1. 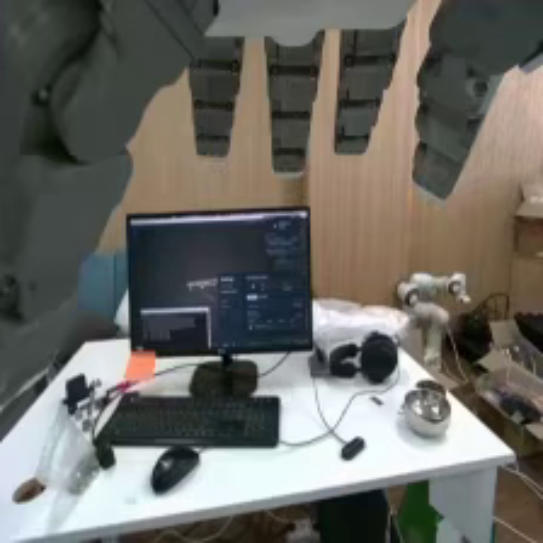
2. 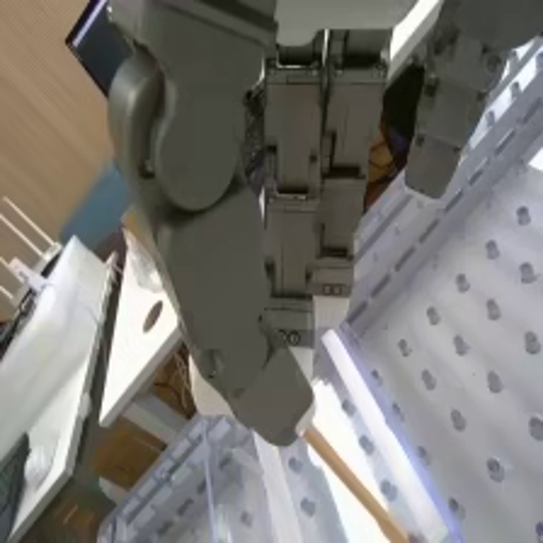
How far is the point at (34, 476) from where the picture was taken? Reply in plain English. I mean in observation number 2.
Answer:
The point at (34, 476) sits 0.68 m from the camera.
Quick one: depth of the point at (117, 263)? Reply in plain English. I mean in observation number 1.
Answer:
From the look of it, the point at (117, 263) is 2.58 m from the camera.
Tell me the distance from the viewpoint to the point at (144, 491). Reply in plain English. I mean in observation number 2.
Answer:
The point at (144, 491) is at a depth of 0.35 m.
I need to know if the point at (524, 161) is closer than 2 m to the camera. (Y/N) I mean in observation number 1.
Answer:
N.
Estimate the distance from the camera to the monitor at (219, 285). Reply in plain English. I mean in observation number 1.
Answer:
Relative to the camera, the monitor at (219, 285) sits at a depth of 0.99 m.
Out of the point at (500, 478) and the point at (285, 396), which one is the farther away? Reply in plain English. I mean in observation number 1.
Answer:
Depth comparison of the point at (500, 478) and the point at (285, 396): the farther is the point at (500, 478).
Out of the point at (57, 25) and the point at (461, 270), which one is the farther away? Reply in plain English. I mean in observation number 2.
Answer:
Given the point at (57, 25) and the point at (461, 270), the farther one from the lens is the point at (57, 25).
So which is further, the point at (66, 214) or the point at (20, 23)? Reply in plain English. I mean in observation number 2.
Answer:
Of the point at (66, 214) and the point at (20, 23), the one sitting further away is the point at (66, 214).
